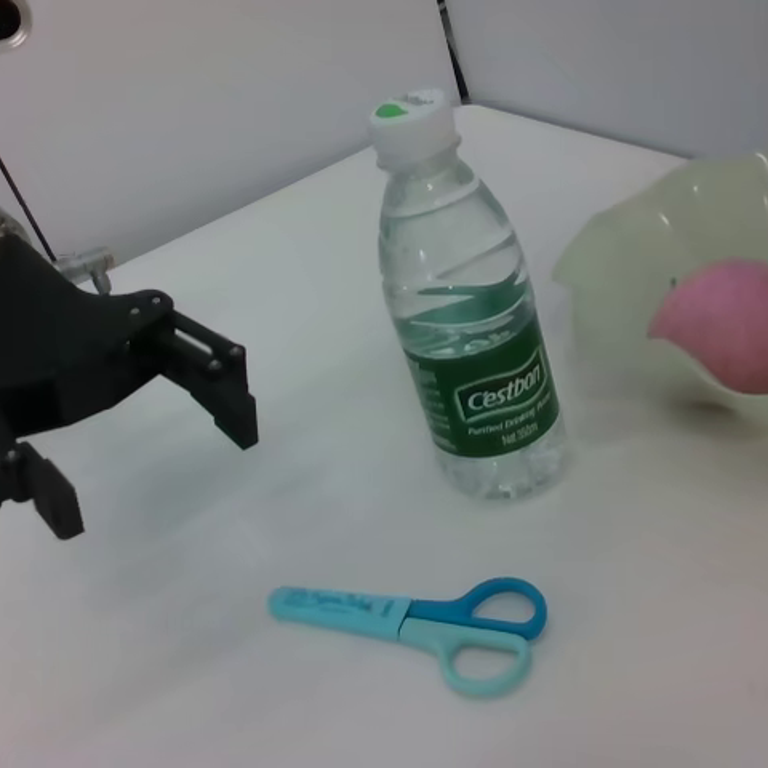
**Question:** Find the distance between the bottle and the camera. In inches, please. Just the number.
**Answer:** 14.8

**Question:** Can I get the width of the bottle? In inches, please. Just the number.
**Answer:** 2.3

